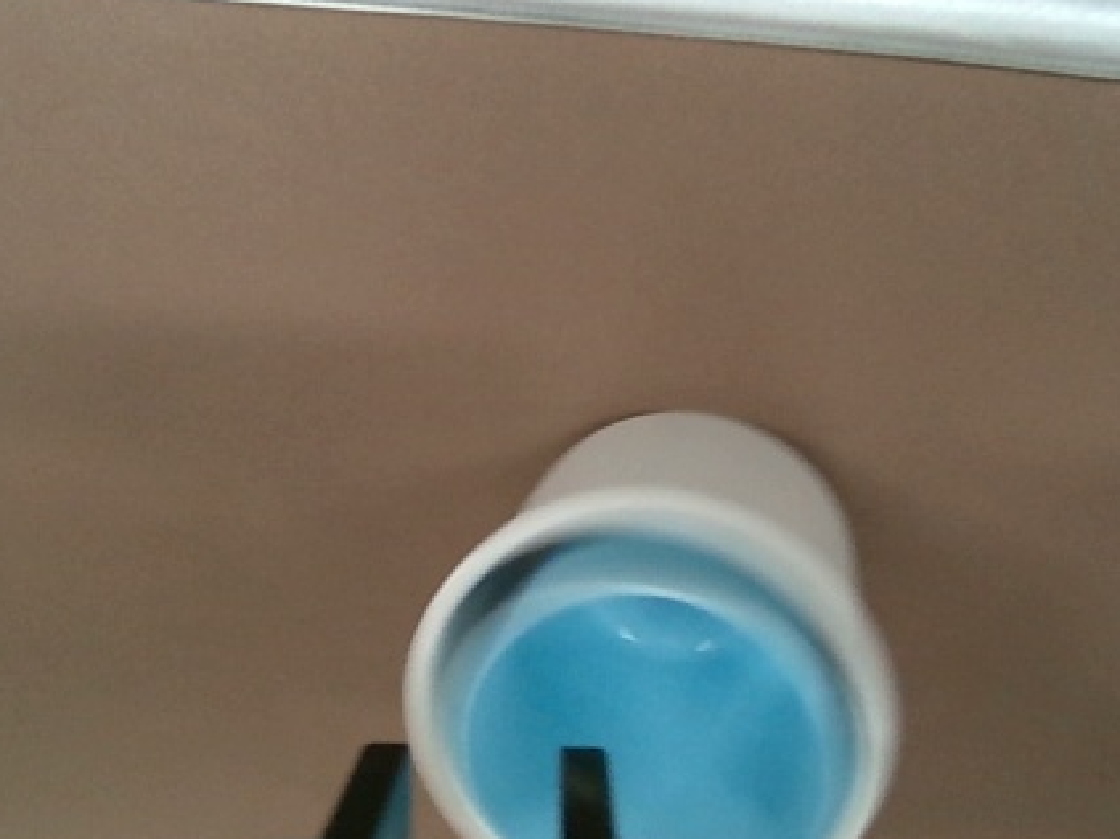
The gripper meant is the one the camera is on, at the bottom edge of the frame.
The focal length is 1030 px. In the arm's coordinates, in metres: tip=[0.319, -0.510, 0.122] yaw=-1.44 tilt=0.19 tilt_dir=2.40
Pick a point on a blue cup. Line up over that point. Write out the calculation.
Blue cup: pixel (671, 705)
Spot straight below the gripper: (528, 708)
Gap right in the picture ≈ 0.029 m
Gap up in the picture ≈ -0.003 m
Picture right, in the arm's axes = (cos(yaw), sin(yaw)) = (cos(-1.44), sin(-1.44)) = (0.130, -0.991)
Picture up, in the arm's axes = (-sin(yaw), cos(yaw)) = (0.991, 0.130)
Move = gap right × picture right + gap up × picture up = 0.029 × (0.130, -0.991) + (-0.003) × (0.991, 0.130) = (0.001, -0.029) m
Target = tip + move = (0.319, -0.510) + (0.001, -0.029) = (0.320, -0.539) m
Distance to move = √(0.001² + (-0.029)²) = 0.029 m
Lined up before the move (within 0.02 m)? 0.029 ≥ 0.02, so no
